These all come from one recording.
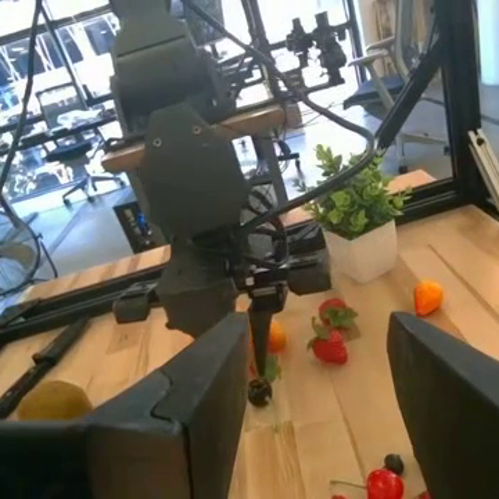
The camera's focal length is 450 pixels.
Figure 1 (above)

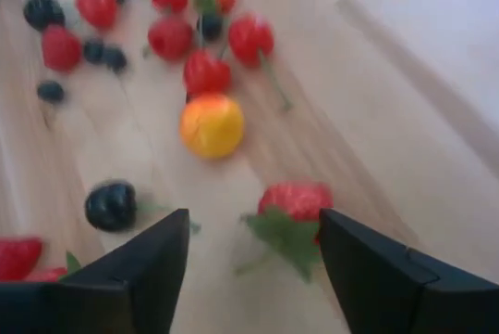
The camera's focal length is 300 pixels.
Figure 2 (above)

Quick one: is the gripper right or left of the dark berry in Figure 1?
Left
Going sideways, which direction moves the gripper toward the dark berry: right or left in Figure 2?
Left
